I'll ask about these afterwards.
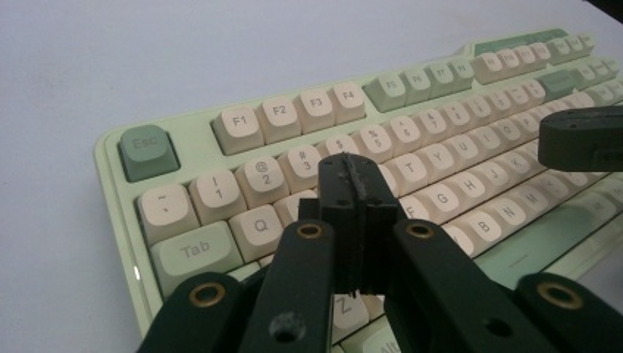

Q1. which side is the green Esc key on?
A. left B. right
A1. A

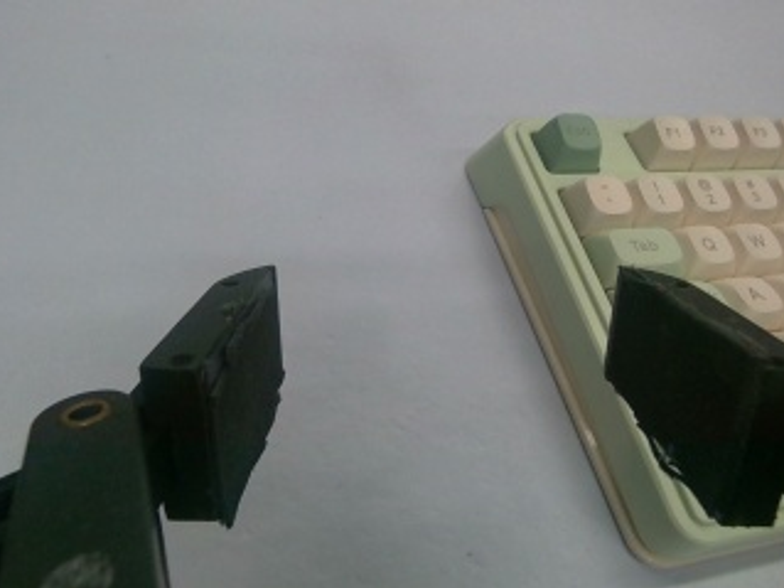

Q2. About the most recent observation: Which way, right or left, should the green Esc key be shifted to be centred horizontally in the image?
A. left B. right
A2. A

